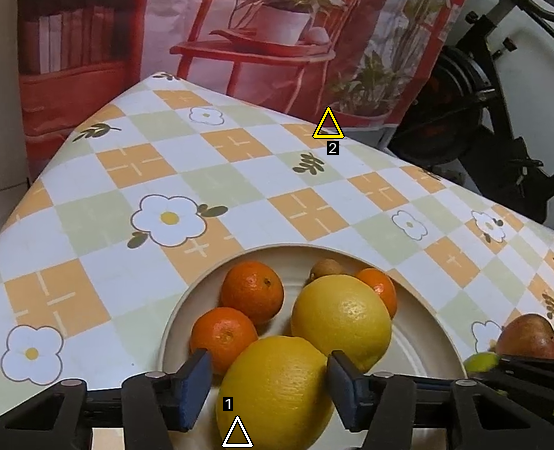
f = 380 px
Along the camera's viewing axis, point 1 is 136 millimeters out.
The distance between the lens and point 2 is 1119 millimeters.
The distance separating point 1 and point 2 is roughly 1073 millimeters.
